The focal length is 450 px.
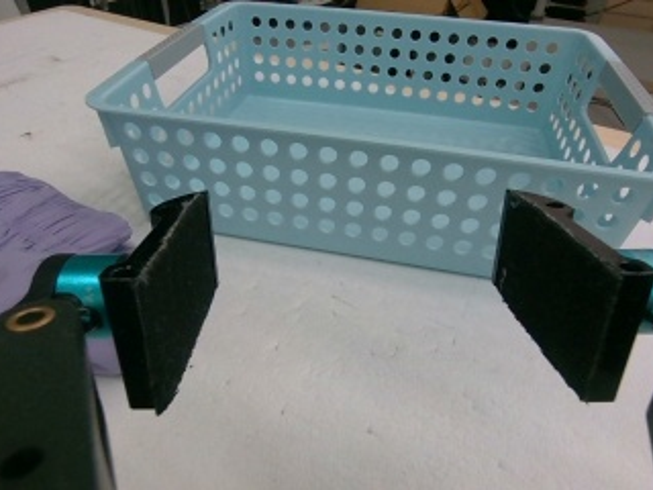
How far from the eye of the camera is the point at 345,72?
1.270 feet

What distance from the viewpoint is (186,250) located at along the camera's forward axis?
3.60 inches

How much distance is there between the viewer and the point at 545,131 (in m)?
0.368

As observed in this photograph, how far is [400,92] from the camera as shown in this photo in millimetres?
386

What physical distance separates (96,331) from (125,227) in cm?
16.8

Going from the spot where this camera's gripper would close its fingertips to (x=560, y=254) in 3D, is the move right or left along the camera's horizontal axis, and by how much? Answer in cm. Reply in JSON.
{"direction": "right", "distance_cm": 3.8}

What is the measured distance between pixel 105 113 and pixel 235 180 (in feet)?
0.247

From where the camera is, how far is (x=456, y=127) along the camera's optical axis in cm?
38.4

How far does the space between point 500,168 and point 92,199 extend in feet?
0.841

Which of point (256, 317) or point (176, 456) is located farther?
point (256, 317)

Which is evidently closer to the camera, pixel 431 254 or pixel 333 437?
pixel 333 437

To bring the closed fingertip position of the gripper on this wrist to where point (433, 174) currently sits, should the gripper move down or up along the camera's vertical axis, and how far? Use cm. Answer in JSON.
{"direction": "up", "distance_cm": 4.0}

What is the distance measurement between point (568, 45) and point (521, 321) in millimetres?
317

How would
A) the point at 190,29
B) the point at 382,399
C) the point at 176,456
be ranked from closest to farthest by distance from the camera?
the point at 176,456 < the point at 382,399 < the point at 190,29

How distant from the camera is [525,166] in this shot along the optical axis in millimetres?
200

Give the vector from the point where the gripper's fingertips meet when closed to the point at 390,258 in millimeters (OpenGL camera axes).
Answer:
(30, -1, -142)

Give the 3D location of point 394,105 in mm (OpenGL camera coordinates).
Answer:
(60, 123, -391)

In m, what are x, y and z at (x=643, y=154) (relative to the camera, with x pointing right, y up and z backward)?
(0.157, 0.045, -0.221)

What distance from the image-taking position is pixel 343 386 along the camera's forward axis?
200 mm

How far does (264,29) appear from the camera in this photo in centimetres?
39.8

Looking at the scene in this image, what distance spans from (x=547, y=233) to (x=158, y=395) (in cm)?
8.1

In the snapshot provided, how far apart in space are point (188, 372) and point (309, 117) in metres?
0.257

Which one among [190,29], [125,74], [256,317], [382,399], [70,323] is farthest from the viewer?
[190,29]

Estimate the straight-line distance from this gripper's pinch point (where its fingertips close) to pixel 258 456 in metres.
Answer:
0.106

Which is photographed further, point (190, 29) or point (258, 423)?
point (190, 29)

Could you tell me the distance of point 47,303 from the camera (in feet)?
0.234

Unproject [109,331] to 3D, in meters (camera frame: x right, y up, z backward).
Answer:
(-0.039, -0.016, -0.079)
